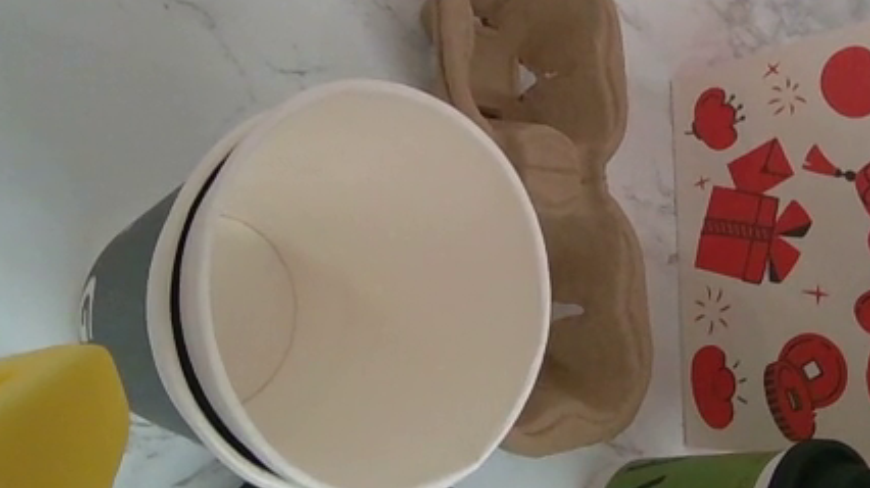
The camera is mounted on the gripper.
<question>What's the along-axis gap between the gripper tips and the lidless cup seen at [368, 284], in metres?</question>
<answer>0.118 metres</answer>
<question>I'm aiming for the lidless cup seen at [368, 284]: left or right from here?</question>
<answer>Left</answer>
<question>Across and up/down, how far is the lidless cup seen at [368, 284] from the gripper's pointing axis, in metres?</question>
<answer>0.048 metres left and 0.081 metres down</answer>
